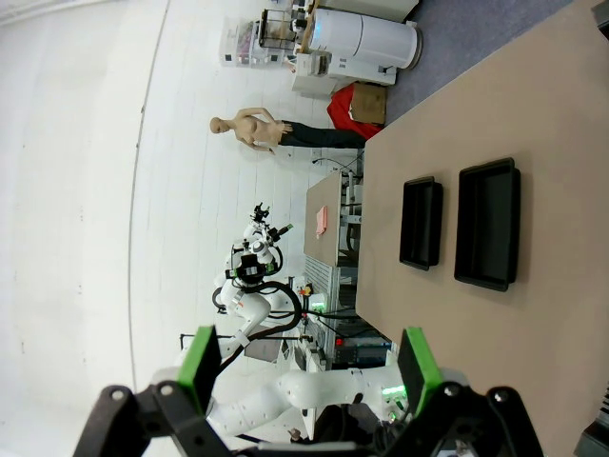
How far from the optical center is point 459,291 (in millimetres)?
576

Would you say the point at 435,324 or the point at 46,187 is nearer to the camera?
the point at 435,324

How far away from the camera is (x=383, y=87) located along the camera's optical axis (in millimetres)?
3118

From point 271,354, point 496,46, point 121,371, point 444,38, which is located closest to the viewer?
point 496,46

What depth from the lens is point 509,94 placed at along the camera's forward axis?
1.430 ft

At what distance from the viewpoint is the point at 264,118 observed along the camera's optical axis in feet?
10.784

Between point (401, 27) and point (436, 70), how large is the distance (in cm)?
56.6

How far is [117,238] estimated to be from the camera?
10.902 feet

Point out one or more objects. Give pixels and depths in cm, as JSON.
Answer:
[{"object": "tan tabletop", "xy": [533, 362], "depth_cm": 37.0}]

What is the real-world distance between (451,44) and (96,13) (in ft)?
13.724

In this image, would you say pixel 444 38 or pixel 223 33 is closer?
pixel 444 38

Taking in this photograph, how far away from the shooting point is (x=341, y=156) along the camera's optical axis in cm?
378.6

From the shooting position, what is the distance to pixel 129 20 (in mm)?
3216

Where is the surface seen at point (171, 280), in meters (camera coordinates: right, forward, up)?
(-1.433, 3.476, -0.463)

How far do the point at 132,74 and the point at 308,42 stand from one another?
7.083ft

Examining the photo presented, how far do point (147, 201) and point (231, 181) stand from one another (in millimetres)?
944

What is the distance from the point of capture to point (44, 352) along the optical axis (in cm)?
314.5

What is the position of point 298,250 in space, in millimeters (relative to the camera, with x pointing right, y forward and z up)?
(-66, 3661, -144)
